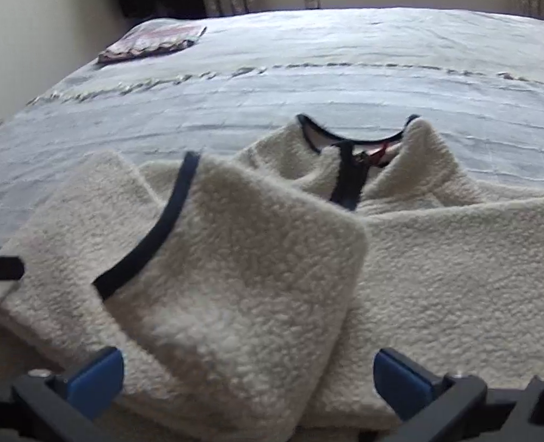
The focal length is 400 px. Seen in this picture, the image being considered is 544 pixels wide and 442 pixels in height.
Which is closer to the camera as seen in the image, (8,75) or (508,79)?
(508,79)

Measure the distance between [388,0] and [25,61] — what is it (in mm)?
1898

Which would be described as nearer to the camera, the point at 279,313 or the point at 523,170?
the point at 279,313

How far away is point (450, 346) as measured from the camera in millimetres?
211

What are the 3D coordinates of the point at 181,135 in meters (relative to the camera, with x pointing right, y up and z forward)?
(-0.127, 0.123, 0.557)

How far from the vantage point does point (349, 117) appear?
0.522 meters

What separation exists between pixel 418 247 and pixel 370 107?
0.317m

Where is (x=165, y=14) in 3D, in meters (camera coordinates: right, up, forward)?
(-0.602, 1.225, 2.089)

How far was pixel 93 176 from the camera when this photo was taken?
351mm

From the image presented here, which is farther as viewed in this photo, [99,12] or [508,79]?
[99,12]

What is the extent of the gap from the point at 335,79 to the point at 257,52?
295 millimetres

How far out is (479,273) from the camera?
0.816 ft

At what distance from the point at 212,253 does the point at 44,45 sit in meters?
1.951

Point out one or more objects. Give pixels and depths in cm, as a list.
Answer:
- cream fleece pullover (486, 286): 24.0 cm
- small folded cloth (154, 41): 110.2 cm

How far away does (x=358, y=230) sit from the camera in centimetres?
23.2

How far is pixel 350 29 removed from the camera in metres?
0.956

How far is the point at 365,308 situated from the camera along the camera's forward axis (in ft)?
0.796

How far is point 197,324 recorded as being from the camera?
0.560ft
